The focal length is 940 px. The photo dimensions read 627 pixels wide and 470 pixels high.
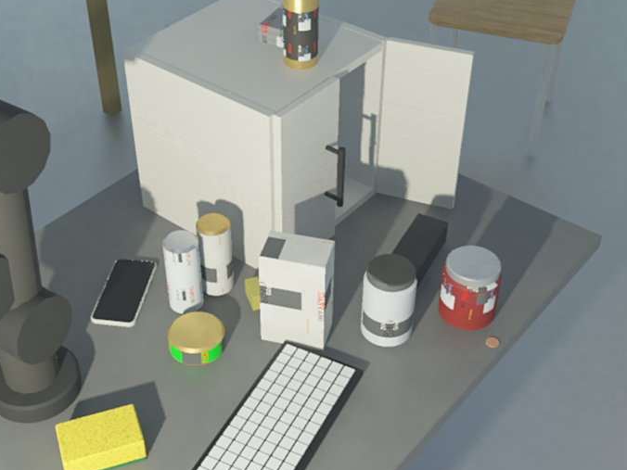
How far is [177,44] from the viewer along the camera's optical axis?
150.4 cm

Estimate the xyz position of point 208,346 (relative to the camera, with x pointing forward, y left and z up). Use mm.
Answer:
(1375, 154, -163)

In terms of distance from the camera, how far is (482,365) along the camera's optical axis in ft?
4.593

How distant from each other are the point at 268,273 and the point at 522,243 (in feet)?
1.654

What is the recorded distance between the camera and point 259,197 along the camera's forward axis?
4.767ft

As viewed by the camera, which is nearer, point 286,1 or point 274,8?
point 286,1

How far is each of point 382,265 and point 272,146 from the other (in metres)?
0.238

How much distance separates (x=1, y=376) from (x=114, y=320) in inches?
7.75

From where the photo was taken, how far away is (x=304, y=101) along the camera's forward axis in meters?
1.374

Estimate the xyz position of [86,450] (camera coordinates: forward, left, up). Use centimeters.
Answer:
(122.3, 29.6, -28.2)

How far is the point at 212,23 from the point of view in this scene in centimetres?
155.8

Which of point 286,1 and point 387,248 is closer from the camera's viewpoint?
point 286,1

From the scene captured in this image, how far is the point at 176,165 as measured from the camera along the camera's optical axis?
1.551 m

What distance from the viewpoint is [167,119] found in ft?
4.922

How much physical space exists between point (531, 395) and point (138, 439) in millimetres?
1450

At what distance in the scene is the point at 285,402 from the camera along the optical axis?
1.319 metres

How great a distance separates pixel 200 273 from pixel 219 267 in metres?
0.032

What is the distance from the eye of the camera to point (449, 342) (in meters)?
1.435

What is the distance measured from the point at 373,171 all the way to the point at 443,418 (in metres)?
0.515

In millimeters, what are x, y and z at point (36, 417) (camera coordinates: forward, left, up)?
(1296, 384, -254)
